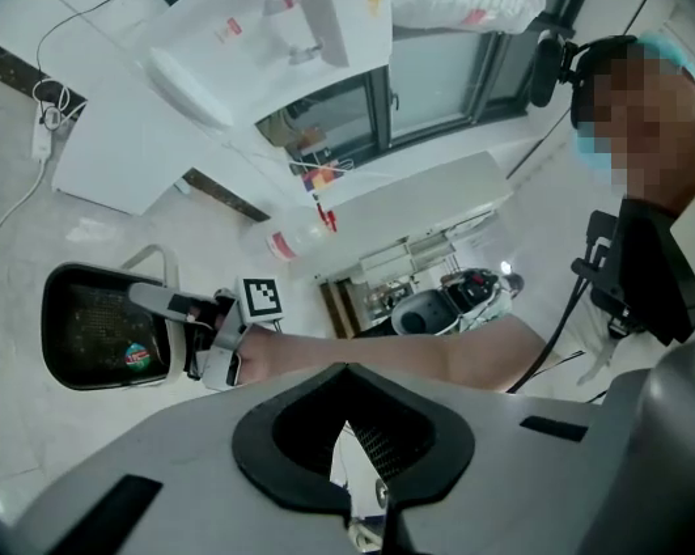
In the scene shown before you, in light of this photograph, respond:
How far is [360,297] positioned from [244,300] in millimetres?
2412

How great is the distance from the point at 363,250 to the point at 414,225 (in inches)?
16.47

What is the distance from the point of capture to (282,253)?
100.8 cm

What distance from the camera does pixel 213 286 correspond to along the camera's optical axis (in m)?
0.739

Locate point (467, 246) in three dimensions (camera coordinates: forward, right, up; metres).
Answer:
(6.807, 4.560, 1.129)

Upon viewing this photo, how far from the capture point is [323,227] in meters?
1.017

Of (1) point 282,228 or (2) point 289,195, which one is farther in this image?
(2) point 289,195

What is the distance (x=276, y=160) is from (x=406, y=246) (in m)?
1.208

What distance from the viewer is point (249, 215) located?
3.796 feet

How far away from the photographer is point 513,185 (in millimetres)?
2177

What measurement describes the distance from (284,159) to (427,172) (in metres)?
1.075

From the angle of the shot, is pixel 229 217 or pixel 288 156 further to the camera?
pixel 288 156

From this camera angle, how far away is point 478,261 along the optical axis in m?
6.517

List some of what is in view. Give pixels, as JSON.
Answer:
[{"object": "container", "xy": [100, 325]}]

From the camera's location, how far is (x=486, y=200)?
1284 mm

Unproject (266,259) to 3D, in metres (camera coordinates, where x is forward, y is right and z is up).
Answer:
(1.107, -0.478, 0.103)

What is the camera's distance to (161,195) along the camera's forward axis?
54.8 cm

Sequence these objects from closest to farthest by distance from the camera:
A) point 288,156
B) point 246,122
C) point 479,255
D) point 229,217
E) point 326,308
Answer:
point 246,122
point 229,217
point 288,156
point 326,308
point 479,255
